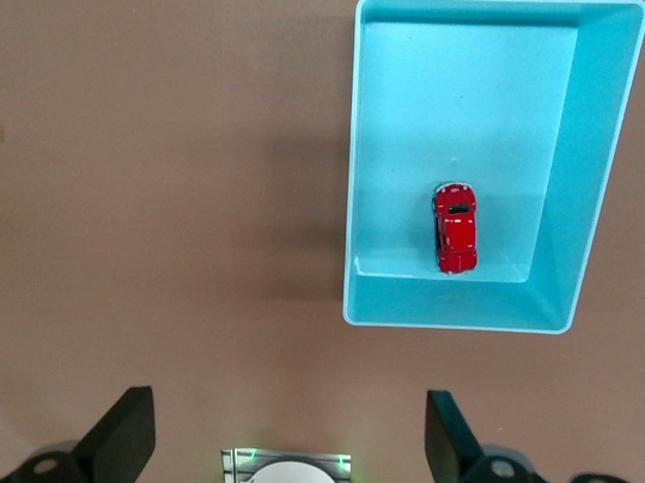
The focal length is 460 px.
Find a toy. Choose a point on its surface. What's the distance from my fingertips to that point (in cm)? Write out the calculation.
Where the fingertips would meet: pixel (294, 402), depth ≈ 16.4 cm
Toy: pixel (457, 226), depth ≈ 51.9 cm
Ahead = object depth - fingertip depth = 51.9 - 16.4 = 35.5 cm
Right of the fingertips ≈ 16.0 cm
Down from the fingertips ≈ -6.8 cm
Total distance = sqrt(ahead^2 + right^2 + down^2) = sqrt(35.5^2 + 16.0^2 + (-6.8)^2) = 39.5 cm
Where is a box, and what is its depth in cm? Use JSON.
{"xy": [560, 184], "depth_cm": 50.6}
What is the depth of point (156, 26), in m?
0.49
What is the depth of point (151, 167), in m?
0.55
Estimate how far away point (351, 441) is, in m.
0.69
